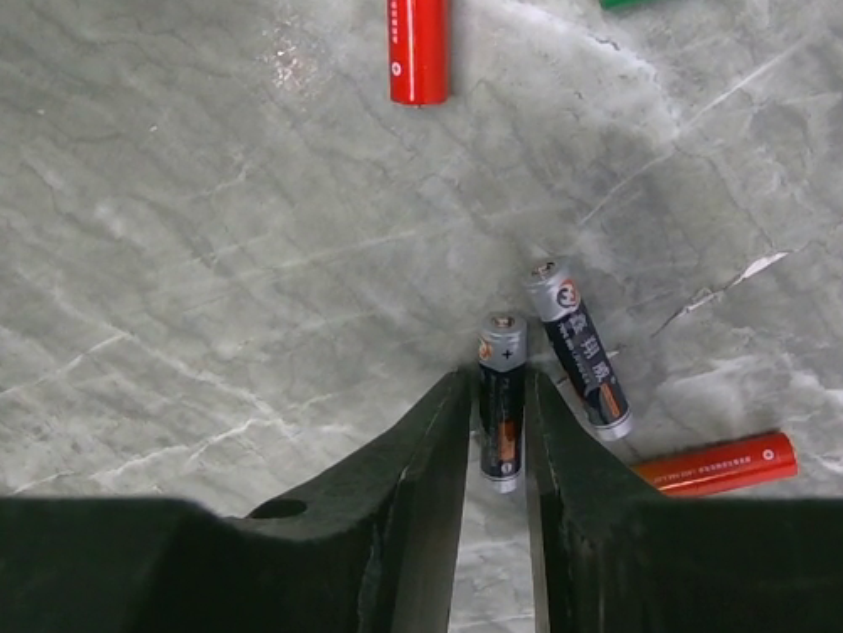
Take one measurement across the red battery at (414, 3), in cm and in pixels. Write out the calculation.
Actual span: about 1.0 cm
Opposite edges: (388, 4), (448, 3)
Apparent span = sqrt((448 - 388)^2 + (4 - 3)^2) = 60 px
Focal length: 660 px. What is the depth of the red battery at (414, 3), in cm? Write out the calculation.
Distance = focal length * actual span / apparent span = 660 * 1.0 / 60 = 11.0 cm
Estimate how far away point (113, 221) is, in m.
0.13
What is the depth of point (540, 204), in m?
0.13
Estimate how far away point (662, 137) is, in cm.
12.7
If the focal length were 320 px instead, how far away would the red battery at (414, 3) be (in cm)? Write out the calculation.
Distance = focal length * actual span / apparent span = 320 * 1.0 / 60 = 5.3 cm
